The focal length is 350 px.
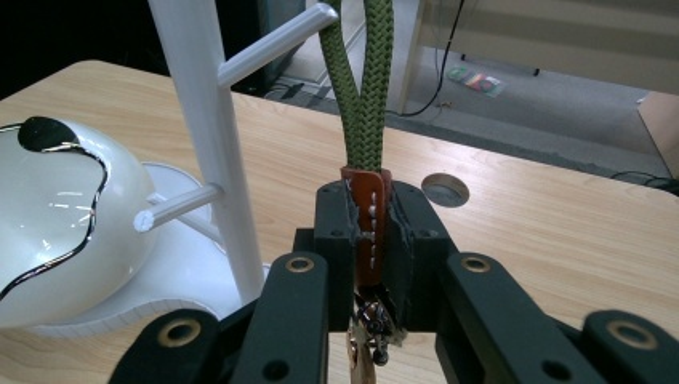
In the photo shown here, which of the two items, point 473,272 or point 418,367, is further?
point 418,367

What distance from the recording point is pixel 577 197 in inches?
14.37

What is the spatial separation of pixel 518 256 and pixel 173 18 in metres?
0.313

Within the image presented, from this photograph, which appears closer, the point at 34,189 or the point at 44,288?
the point at 44,288

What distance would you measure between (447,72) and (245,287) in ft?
6.541

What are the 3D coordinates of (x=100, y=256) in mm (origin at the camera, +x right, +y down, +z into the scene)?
(-139, 38, 201)

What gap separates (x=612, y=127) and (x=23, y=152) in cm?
213.4

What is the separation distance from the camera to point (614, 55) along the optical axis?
120.6cm

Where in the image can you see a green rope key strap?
(364, 88)

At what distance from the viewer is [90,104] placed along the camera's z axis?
1.436 ft

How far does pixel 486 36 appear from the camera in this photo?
1265mm

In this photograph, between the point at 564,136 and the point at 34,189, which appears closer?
the point at 34,189

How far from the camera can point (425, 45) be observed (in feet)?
4.469

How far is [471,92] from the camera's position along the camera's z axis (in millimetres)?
1834

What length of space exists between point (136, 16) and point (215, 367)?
5.027 feet

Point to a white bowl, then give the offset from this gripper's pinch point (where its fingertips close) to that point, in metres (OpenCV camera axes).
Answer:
(55,216), offset (-0.224, 0.013, 0.149)

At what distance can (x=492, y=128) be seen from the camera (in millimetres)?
1609

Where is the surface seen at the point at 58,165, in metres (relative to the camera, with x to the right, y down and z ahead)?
(-0.203, -0.019, 0.250)

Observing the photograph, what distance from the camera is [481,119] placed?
1659 mm

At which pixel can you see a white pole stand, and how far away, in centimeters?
[210, 144], 14.4 centimeters
